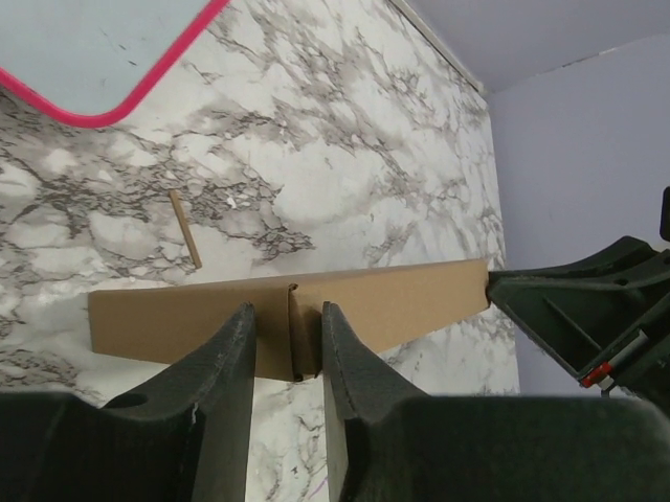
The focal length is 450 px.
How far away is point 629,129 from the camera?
764 mm

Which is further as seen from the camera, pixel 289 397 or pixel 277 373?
pixel 289 397

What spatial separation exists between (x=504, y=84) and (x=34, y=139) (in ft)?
2.802

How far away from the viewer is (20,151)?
0.201m

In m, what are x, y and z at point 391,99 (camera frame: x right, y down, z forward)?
(0.064, -0.175, 0.530)

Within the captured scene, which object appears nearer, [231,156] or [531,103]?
[231,156]

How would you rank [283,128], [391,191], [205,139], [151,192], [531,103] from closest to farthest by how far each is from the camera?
[151,192] → [205,139] → [283,128] → [391,191] → [531,103]

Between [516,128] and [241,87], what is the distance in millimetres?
685

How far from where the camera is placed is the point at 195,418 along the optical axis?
0.065 meters

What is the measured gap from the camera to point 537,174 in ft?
2.754

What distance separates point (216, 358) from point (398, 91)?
0.509 meters

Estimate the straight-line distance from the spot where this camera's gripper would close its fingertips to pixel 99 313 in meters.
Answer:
0.115

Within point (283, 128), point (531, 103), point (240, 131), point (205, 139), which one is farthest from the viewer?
point (531, 103)

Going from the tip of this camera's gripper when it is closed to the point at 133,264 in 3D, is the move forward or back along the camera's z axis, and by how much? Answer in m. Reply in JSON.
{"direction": "forward", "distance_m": 0.092}

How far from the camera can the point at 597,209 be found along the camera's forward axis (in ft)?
2.564

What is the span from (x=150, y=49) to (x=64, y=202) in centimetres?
8.6

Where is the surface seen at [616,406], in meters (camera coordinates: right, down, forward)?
(0.021, 0.012, 0.035)

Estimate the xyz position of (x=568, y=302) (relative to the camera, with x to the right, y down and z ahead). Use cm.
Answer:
(15.0, 3.3, 29.9)

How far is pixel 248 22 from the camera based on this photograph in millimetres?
345

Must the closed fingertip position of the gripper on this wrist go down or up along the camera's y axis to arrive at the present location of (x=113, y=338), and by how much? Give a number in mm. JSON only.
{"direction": "down", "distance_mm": 20}

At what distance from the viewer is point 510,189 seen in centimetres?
86.4

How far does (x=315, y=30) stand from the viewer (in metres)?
0.419

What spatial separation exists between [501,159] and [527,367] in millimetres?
385

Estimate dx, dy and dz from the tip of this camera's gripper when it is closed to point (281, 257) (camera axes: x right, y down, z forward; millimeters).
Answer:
(-25, -15, 191)

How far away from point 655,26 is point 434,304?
0.773 m

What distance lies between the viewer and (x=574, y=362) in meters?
0.299
